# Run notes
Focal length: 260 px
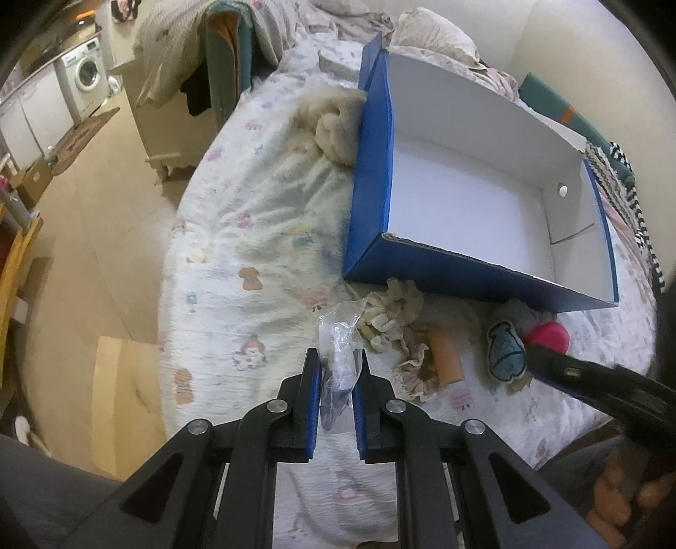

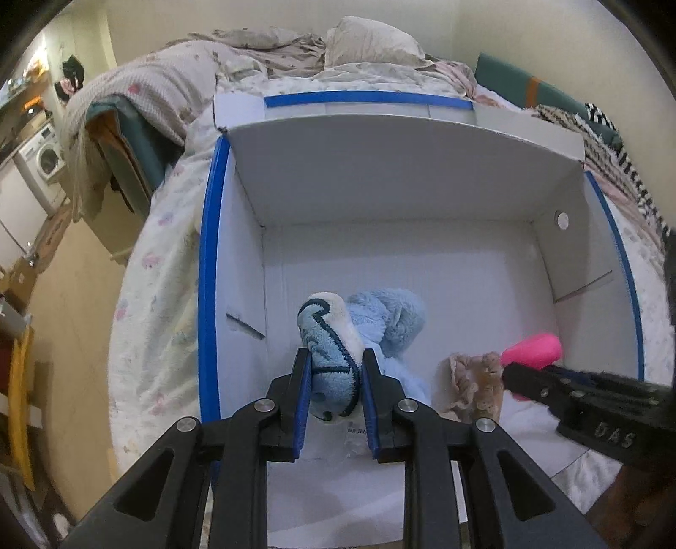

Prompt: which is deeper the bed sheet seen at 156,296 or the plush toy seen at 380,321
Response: The bed sheet

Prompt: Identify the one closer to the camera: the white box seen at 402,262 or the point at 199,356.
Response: The point at 199,356

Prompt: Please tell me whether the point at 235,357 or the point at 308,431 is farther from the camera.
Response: The point at 308,431

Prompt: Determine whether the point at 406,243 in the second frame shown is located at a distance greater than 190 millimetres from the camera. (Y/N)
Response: Y

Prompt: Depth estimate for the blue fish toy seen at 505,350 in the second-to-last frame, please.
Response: 210 millimetres

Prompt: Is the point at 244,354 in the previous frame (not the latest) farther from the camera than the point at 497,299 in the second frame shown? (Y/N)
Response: N

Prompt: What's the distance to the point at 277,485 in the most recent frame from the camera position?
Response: 163 millimetres

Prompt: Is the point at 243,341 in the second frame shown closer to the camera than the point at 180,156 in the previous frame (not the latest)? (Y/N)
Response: Y

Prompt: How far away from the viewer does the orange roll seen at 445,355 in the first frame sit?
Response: 204 millimetres

